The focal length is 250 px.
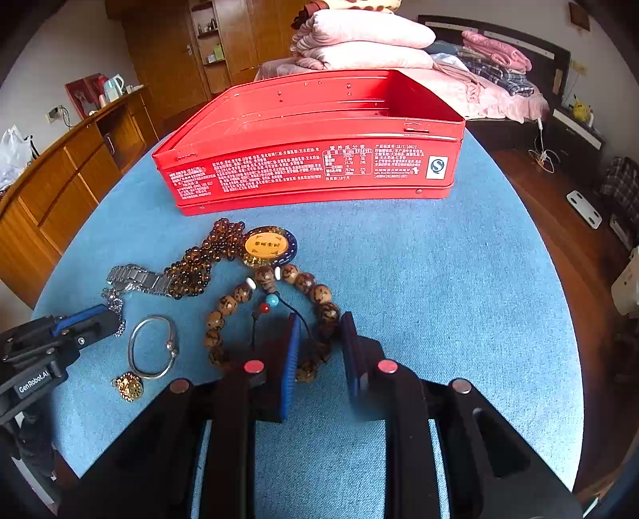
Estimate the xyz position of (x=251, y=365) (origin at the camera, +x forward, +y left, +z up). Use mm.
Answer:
(77, 24, -36)

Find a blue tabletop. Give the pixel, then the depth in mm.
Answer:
[439, 280], 135 mm

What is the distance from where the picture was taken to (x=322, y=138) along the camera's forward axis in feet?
0.476

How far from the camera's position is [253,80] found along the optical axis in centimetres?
248.7

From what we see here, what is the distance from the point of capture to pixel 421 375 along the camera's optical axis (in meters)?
0.104

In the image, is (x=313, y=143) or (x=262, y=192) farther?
(x=262, y=192)

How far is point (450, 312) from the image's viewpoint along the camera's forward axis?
0.122 metres

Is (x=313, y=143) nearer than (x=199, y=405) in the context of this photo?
No

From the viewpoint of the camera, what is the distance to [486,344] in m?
0.106

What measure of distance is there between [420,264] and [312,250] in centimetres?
7.0

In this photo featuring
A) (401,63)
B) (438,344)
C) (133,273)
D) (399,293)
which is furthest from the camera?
(401,63)

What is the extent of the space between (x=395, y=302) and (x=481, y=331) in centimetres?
5.4

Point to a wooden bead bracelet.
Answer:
[276, 315]

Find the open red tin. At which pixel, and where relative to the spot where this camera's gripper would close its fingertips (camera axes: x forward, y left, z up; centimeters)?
[316, 160], offset (3.0, 0.4, 10.6)

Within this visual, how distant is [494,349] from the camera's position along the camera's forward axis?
10.4cm

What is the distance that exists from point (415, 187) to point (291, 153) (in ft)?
0.311

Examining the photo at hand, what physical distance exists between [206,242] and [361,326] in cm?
11.4

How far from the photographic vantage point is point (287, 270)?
0.142m

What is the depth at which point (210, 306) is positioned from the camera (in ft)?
0.465

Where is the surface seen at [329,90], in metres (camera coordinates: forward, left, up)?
(0.295, -0.013, 0.250)
